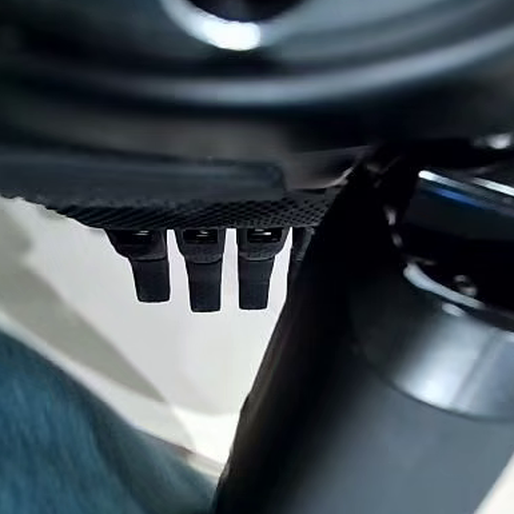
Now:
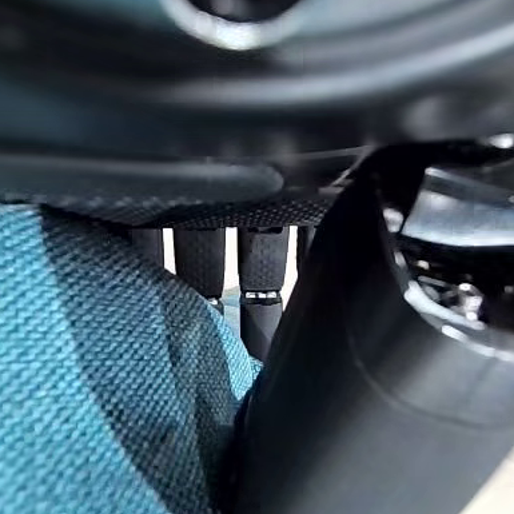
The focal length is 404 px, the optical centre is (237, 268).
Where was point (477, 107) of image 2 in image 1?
on the gripper
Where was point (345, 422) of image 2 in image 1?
on the gripper
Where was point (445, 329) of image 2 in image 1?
moved
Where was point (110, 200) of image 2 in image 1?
on the gripper
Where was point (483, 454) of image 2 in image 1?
on the gripper
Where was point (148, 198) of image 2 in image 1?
on the gripper
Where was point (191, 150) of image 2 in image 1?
on the gripper
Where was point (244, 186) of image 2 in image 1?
on the gripper
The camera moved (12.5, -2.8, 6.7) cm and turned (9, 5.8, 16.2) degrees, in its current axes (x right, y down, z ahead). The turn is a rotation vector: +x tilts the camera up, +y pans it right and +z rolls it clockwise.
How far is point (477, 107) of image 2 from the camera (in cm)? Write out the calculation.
Same point in image 1: it moves with the camera, so can't triangulate
Depth by eye ≈ 5.3 cm
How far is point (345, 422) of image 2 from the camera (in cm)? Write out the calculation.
Same point in image 1: it moves with the camera, so can't triangulate
Depth by eye ≈ 6.4 cm
